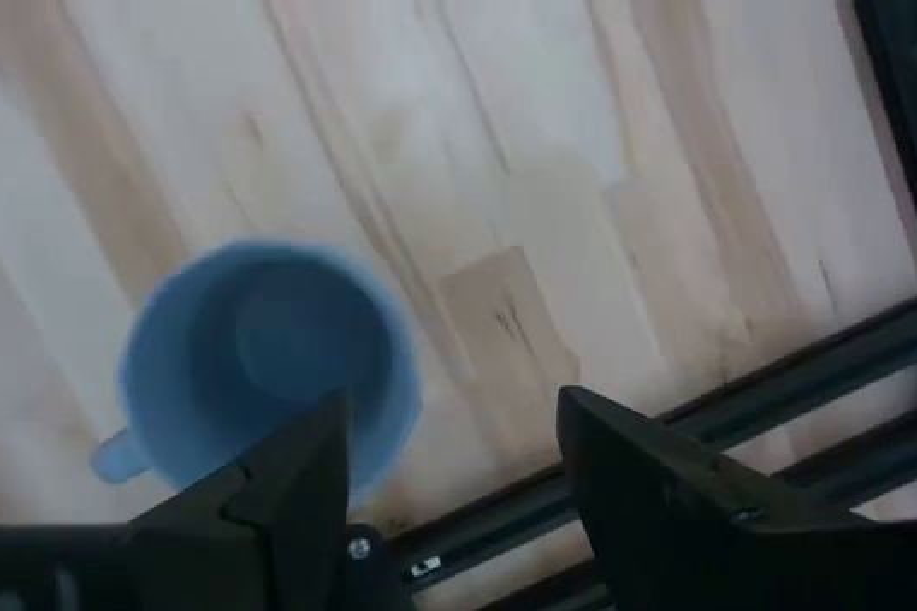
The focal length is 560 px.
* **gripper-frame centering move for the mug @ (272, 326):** 7.0 cm left / 4.2 cm down
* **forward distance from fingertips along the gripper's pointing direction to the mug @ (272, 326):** 14.3 cm
